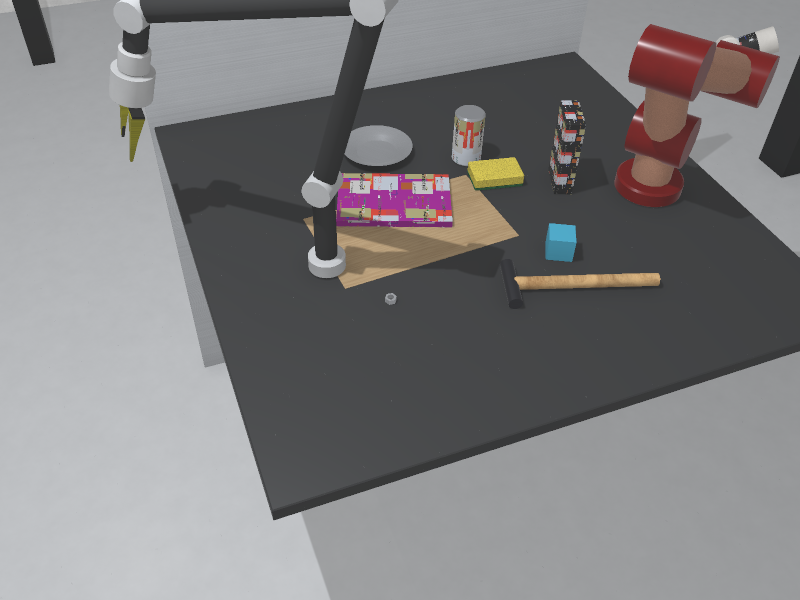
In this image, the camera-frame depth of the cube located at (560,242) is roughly 1.56 meters.
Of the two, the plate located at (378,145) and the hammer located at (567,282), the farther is the plate.
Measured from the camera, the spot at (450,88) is 2.05 meters away.
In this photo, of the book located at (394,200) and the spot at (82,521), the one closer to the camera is the book located at (394,200).
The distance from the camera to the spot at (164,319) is 2.65 meters.
